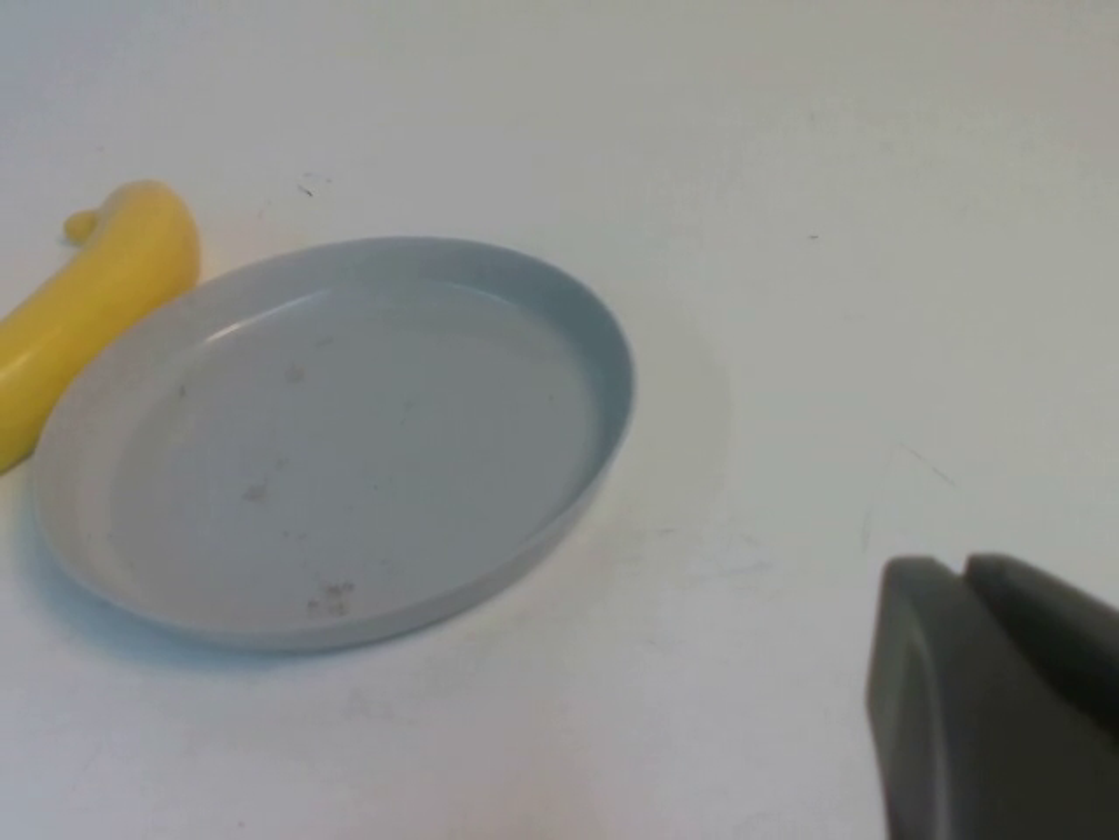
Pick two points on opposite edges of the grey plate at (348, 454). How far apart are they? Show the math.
Real span: about 18.5 cm
Edges: (40, 529), (631, 364)
Span in the image = sqrt((631 - 40)^2 + (529 - 364)^2) = 614 px
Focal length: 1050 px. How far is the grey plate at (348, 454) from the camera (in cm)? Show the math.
Distance = focal length * real span / span in the image = 1050 * 18.5 / 614 = 31.6 cm
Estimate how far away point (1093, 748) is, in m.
0.077
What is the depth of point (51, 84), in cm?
56.7
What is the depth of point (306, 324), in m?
0.390
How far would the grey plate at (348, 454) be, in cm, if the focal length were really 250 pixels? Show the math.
Distance = focal length * real span / span in the image = 250 * 18.5 / 614 = 7.5 cm
